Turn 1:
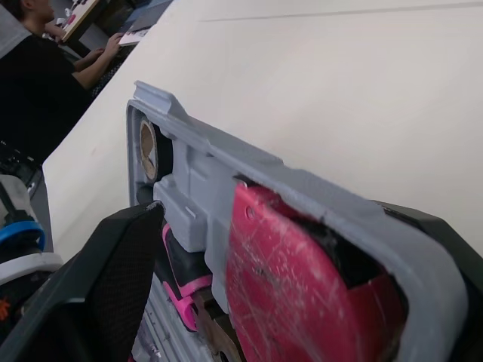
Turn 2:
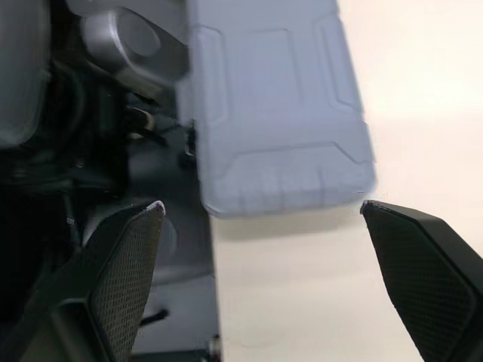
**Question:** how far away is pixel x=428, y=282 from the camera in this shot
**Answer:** About 6.7 centimetres

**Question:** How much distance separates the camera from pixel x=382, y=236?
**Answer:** About 8.8 centimetres

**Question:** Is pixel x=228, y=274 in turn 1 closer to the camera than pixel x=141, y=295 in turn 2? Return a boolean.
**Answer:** False

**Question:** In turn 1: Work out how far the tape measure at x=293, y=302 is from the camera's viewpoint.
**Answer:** About 7.0 centimetres

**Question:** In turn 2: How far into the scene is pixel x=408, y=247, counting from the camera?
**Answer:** About 7.5 centimetres

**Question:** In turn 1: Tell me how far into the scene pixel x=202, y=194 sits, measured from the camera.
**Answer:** About 13.0 centimetres

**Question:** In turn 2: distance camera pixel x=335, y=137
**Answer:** About 18.3 centimetres

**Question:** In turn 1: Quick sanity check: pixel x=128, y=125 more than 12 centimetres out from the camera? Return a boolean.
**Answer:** True

